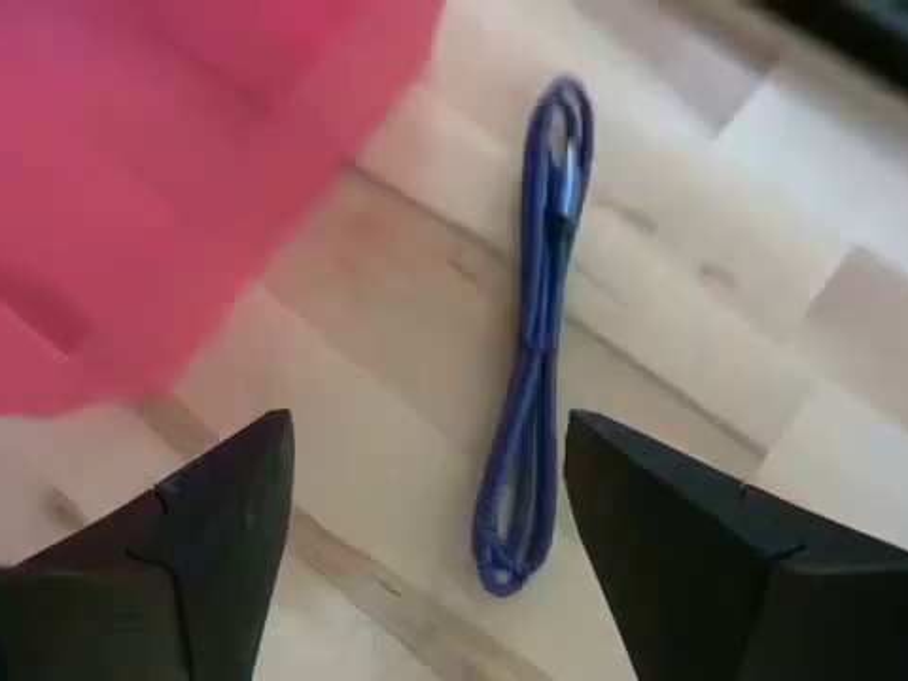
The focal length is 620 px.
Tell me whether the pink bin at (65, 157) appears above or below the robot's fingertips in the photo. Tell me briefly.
The pink bin at (65, 157) appears above the robot's fingertips in the photo.

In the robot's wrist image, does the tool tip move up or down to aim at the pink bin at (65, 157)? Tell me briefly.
It's up.

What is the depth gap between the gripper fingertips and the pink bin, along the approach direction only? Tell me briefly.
The pink bin is 11.9 cm ahead.

